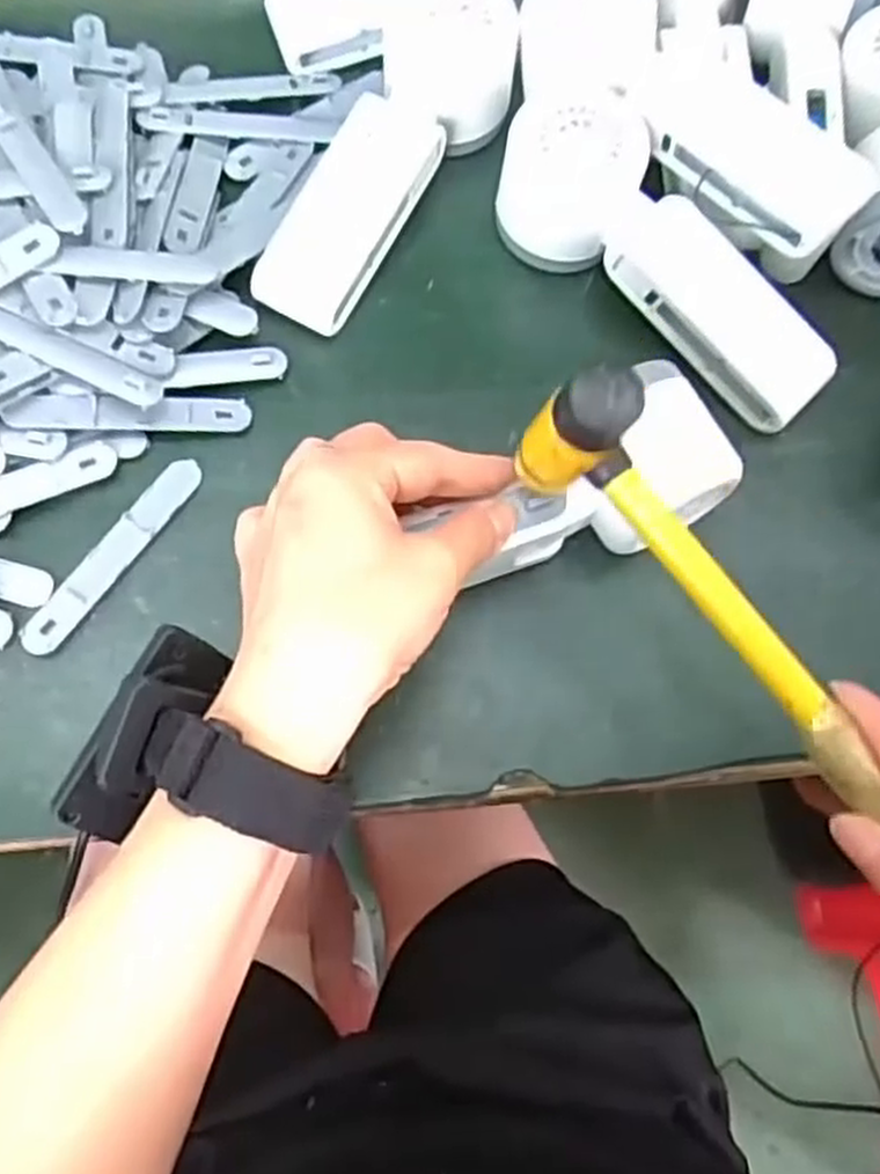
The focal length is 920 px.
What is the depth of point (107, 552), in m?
0.358
